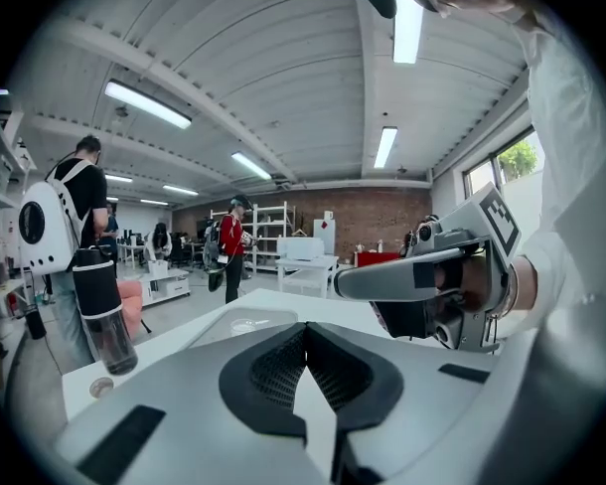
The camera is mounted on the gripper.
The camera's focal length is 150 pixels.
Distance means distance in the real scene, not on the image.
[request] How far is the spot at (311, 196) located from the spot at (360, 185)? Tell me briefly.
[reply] Estimated: 1.44 m.
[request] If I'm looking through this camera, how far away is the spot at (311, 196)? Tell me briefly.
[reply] 4.38 m or so.
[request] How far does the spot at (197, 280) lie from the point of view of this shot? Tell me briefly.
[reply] 3.12 m, roughly.
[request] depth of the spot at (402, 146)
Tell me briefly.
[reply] 2.36 m, roughly.
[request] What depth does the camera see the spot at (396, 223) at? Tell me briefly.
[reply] 3.63 m or so.
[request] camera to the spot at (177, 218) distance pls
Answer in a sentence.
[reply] The depth is 5.78 m.
